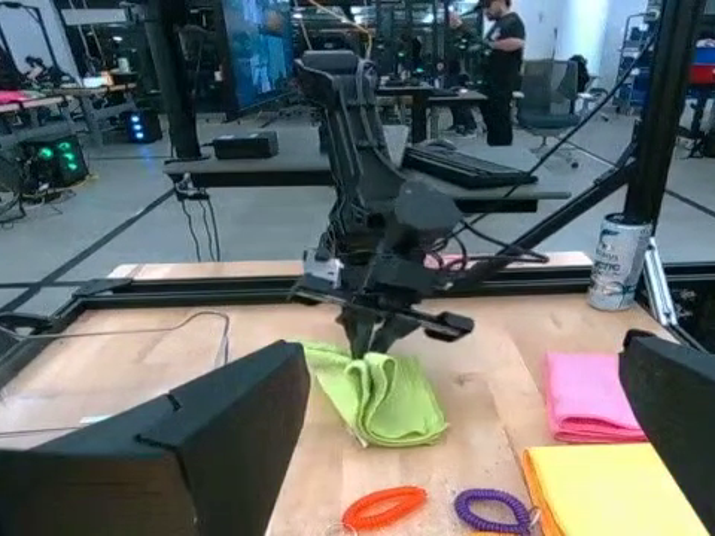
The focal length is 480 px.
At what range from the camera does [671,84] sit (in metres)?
0.53

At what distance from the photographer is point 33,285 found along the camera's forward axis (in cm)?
251.7

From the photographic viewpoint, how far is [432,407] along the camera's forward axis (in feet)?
1.55

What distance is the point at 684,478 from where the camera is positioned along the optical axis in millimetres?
80

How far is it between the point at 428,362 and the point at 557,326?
0.600 ft

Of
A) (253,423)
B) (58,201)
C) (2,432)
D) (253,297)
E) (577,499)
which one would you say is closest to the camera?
(253,423)

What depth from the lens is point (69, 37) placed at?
417.7cm

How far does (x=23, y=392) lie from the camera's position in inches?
21.86

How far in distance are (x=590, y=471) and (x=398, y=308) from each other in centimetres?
22.3

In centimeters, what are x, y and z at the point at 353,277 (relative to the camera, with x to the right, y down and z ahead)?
(-0.3, 1.0, 51.1)

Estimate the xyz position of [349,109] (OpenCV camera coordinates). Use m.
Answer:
(-0.008, -0.181, 0.558)

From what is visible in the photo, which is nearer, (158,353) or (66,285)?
(158,353)

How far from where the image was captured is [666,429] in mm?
82

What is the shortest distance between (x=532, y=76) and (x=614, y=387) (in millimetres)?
3339

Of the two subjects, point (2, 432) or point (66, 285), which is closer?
point (2, 432)

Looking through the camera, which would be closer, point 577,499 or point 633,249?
point 577,499

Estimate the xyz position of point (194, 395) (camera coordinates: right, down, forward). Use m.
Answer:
(-0.025, 0.020, 0.078)

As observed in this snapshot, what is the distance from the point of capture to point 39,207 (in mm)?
3575

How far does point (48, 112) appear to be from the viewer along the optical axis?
404.2 cm

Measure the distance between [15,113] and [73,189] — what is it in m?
0.62

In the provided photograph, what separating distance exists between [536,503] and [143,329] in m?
0.52

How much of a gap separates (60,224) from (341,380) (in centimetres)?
335.9

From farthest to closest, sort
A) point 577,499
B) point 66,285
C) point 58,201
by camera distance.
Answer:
point 58,201 → point 66,285 → point 577,499
